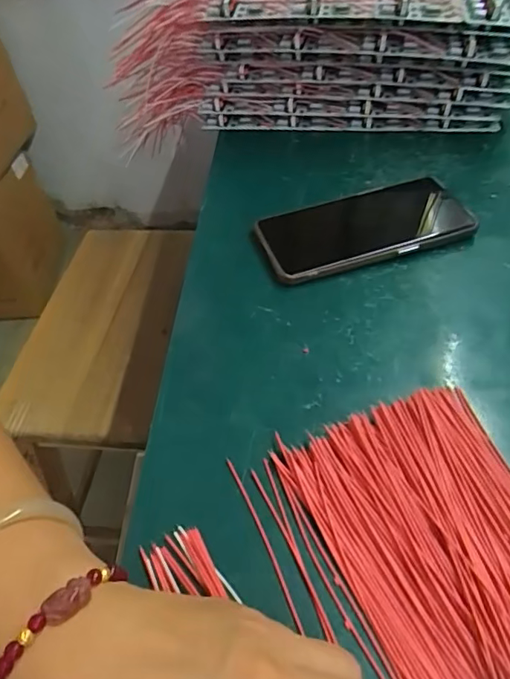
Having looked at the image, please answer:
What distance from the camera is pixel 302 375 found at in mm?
325

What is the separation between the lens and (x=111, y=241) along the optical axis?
2.557 feet

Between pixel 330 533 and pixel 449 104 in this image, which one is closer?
pixel 330 533

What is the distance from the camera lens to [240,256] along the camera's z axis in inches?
15.93

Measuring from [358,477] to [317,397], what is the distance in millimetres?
59

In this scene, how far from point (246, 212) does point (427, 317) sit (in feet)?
0.59

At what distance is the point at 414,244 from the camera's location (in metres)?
0.39

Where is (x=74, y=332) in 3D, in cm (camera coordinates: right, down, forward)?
(-23.6, -0.9, 67.0)

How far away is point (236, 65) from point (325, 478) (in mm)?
418

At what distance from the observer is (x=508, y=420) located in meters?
0.30

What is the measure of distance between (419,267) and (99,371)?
0.41 metres

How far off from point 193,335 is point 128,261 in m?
0.44

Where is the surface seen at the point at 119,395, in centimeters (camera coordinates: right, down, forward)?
(-15.9, 6.6, 59.8)

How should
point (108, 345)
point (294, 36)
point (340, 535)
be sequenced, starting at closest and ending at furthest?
point (340, 535) → point (294, 36) → point (108, 345)

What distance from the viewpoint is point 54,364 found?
63.3 centimetres

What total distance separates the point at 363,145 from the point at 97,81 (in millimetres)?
1034

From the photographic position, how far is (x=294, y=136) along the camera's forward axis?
0.53 m

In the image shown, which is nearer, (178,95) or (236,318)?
(236,318)

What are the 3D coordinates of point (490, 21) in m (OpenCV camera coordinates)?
(0.198, -0.268, 0.431)

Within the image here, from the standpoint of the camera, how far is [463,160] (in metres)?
0.47

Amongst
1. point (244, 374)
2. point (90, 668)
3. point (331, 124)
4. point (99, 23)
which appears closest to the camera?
point (90, 668)

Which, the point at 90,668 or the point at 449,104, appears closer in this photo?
the point at 90,668

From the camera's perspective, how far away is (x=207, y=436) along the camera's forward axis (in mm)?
298
